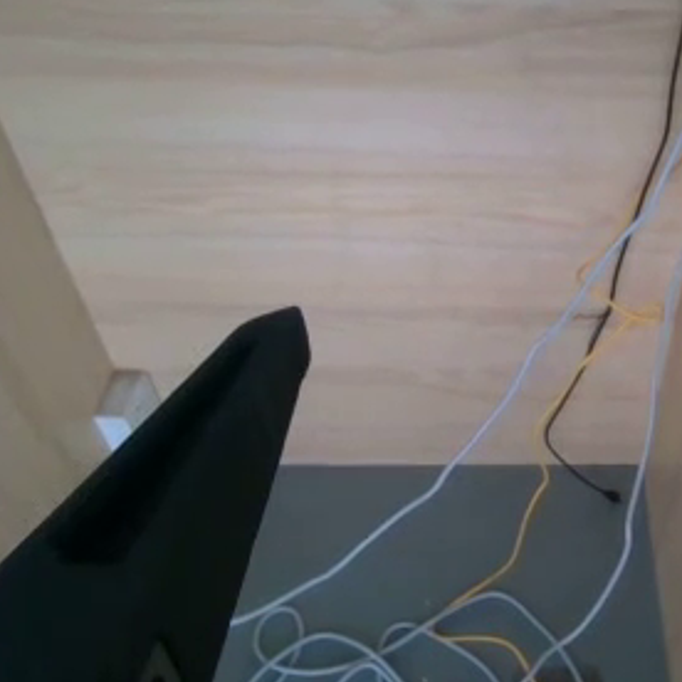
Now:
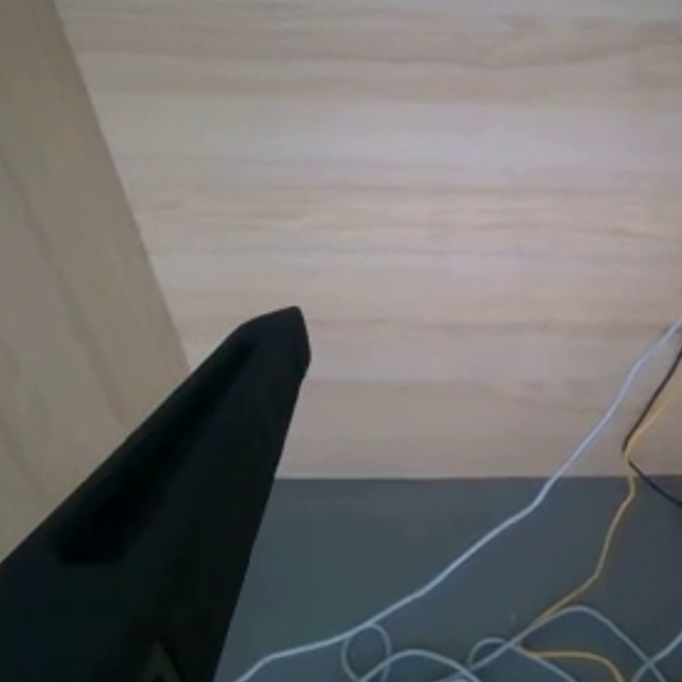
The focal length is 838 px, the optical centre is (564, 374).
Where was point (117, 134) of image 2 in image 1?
[12, 117]
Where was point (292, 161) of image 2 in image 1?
[188, 145]
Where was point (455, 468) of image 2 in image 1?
[381, 454]
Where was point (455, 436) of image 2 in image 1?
[378, 422]
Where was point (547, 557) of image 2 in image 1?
[466, 543]
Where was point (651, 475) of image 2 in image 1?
[574, 464]
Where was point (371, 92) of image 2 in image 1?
[259, 76]
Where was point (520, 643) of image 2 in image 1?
[431, 628]
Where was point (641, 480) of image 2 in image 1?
[561, 468]
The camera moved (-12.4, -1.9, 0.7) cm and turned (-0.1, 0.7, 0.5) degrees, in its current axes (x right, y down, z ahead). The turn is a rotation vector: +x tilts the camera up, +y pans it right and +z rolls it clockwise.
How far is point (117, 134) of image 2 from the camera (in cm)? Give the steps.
Same point in image 1: (12, 117)
Lens distortion: small
With the camera's turn undone = (12, 117) rotated by (0.1, -0.7, -0.5) degrees = (-5, 118)
Disparity in x = -5 − 117 = -122 px
Pixels from centre = -5 − 564 = -569 px
Depth = (focal length × move right − pixels from centre × move ahead) / disparity = (838 × (-12.4) − (-569) × 0.7) / (-122) = (-10391.2 − (-398.3)) / (-122) = -9992.9 / (-122) = 81.9 cm
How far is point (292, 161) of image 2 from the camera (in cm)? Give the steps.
Same point in image 1: (188, 145)
Lens distortion: small
With the camera's turn undone = (188, 145) rotated by (0.1, -0.7, -0.5) degrees = (173, 145)
Disparity in x = 173 − 292 = -119 px
Pixels from centre = 173 − 564 = -391 px
Depth = (focal length × move right − pixels from centre × move ahead) / disparity = (838 × (-12.4) − (-391) × 0.7) / (-119) = (-10391.2 − (-273.7)) / (-119) = -10117.5 / (-119) = 85.0 cm
